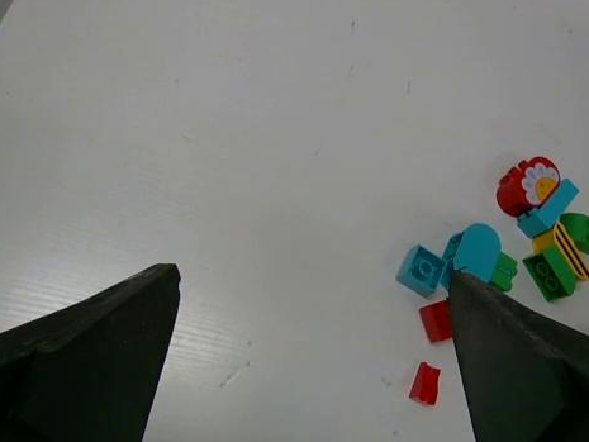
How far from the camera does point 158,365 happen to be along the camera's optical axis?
0.138m

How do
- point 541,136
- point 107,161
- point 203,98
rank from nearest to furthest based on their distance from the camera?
1. point 107,161
2. point 203,98
3. point 541,136

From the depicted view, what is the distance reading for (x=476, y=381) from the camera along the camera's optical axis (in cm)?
11.6

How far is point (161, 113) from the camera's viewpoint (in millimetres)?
439

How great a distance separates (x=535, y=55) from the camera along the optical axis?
57.0cm

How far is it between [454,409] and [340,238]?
175mm

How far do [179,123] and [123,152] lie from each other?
0.175 feet

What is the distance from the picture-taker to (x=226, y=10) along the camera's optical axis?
48.9 cm

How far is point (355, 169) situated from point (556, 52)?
1.067 ft

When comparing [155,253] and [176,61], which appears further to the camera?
[176,61]

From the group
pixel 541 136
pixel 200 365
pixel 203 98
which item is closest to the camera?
pixel 200 365

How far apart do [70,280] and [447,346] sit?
312mm

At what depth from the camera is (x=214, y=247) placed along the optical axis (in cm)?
41.1

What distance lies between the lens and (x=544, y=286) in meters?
0.465

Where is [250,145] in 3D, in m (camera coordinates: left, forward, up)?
(0.039, 0.448, 0.068)

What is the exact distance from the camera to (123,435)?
0.115 m

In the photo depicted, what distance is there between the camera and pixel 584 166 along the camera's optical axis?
531 mm

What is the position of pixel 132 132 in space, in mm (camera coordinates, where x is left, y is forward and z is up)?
(135, 428, 74)

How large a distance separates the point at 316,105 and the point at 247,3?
0.127 metres

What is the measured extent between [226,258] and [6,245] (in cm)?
16.0

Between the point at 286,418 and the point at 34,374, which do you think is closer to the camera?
the point at 34,374

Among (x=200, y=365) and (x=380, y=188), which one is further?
(x=380, y=188)

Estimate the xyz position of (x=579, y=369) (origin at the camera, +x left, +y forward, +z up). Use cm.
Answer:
(-4.3, 7.1, -2.2)
